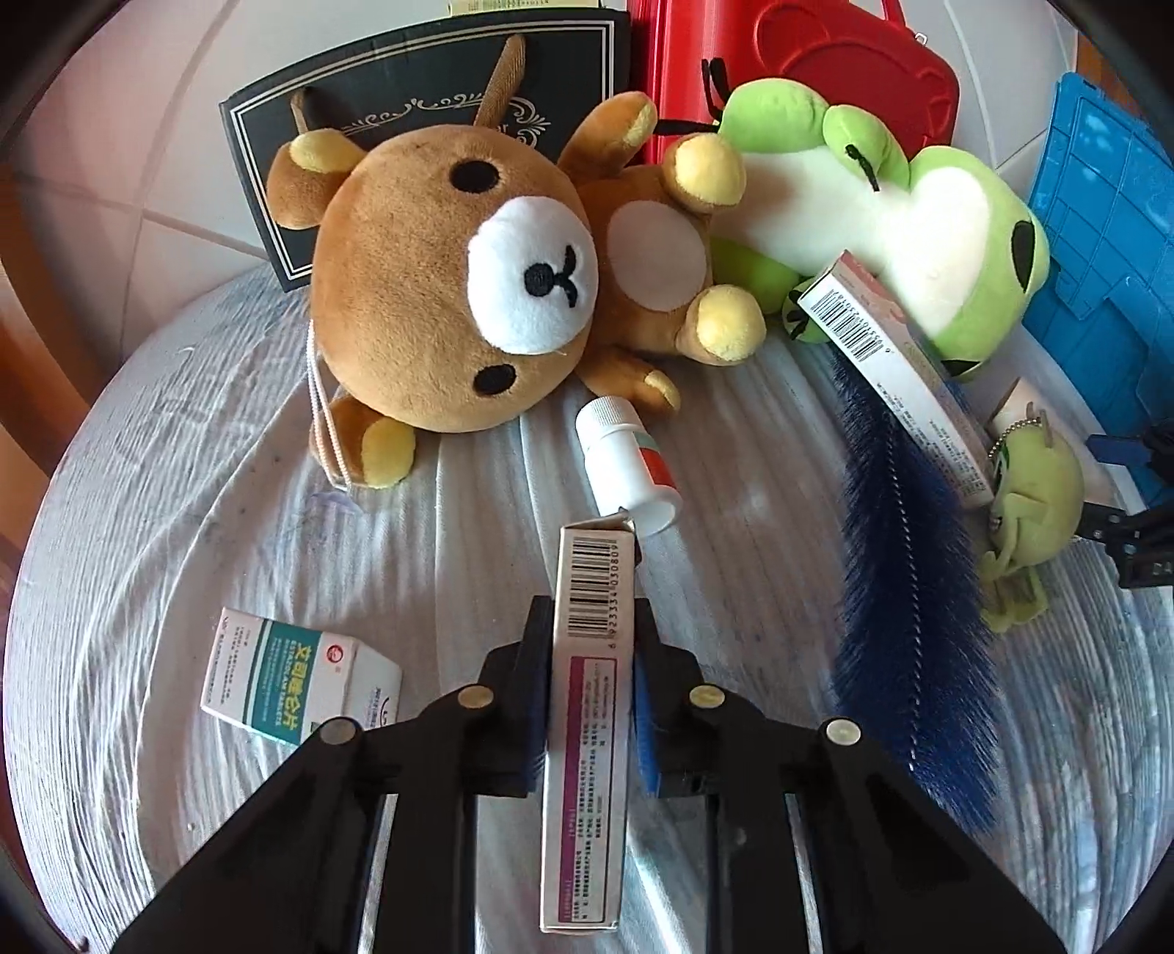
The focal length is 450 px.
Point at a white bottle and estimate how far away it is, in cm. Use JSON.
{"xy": [628, 463], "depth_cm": 14.9}
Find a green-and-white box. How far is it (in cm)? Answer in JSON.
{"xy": [294, 683], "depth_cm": 9.9}
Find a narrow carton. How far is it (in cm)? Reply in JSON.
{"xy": [591, 705], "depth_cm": 9.0}
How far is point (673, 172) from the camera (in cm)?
12.8
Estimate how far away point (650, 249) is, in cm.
15.0
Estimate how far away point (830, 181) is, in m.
0.151
